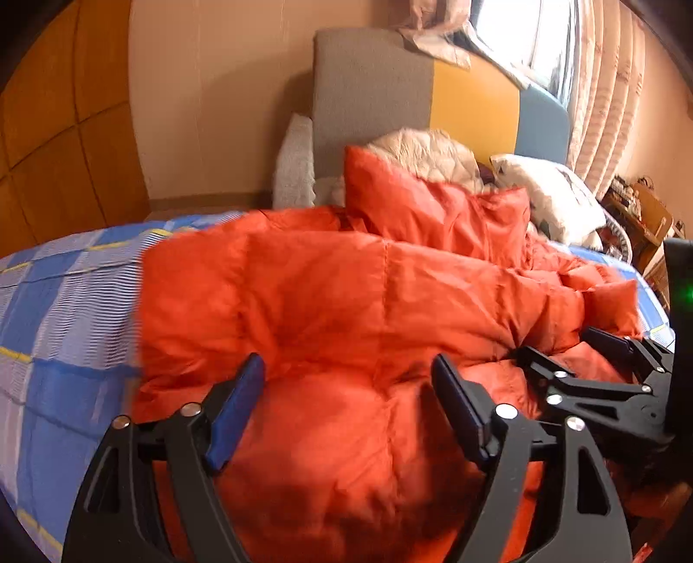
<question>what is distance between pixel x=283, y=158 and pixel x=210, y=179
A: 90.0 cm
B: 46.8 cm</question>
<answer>A</answer>
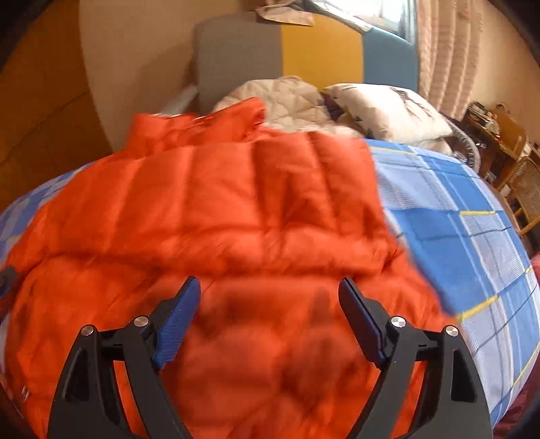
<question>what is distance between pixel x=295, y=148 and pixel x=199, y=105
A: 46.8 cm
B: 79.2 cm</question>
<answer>B</answer>
